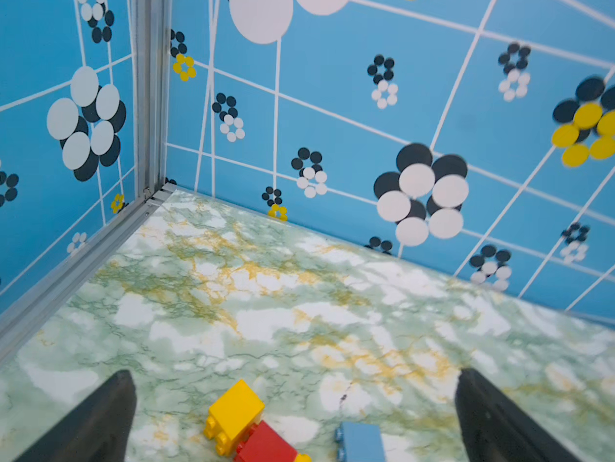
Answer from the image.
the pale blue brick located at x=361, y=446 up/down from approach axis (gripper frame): down 23.6 cm
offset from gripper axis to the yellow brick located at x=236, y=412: left 4.5 cm, down 19.4 cm
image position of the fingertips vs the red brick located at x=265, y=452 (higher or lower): higher
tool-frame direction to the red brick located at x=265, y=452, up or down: down
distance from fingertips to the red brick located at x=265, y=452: 22.3 cm
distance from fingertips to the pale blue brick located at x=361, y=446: 26.9 cm
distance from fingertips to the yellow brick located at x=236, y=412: 23.0 cm
